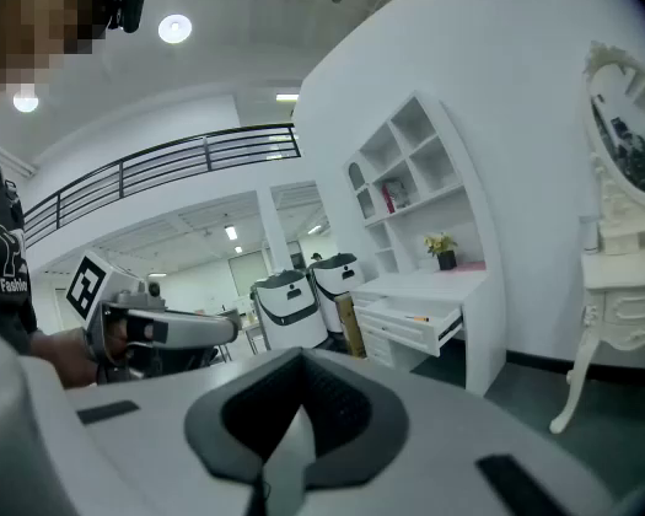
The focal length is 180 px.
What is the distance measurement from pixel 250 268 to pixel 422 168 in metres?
5.111

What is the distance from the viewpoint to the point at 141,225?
2.056 m

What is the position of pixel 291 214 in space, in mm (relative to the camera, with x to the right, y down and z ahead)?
(-748, -1075, 4448)

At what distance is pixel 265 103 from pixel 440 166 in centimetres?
448.9

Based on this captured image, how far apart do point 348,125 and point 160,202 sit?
2665 mm

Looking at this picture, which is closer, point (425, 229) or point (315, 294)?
point (425, 229)

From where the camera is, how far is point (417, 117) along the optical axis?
3.655 feet

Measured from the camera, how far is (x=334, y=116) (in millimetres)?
1960

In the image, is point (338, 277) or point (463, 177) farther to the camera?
point (338, 277)

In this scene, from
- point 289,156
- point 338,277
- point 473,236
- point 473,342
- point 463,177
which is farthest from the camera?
point 289,156

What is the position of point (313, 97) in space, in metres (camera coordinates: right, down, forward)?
(-0.083, -2.273, 2.164)

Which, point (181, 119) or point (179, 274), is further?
point (179, 274)

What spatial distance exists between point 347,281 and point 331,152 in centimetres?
169.6

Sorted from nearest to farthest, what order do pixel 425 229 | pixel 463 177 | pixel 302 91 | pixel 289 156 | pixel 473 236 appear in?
pixel 463 177
pixel 473 236
pixel 425 229
pixel 302 91
pixel 289 156

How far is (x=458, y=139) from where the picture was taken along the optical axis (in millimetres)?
941

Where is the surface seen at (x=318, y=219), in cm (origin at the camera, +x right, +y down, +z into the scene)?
(-9.5, -104.1, 492.6)

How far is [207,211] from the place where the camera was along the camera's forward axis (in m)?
3.051

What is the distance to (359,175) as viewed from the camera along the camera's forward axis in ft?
5.332

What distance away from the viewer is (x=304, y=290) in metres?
1.939

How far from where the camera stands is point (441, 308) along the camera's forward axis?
841 millimetres

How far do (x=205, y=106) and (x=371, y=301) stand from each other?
4.413 meters

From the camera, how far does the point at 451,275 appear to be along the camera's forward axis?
42.39 inches

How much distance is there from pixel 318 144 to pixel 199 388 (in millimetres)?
2986
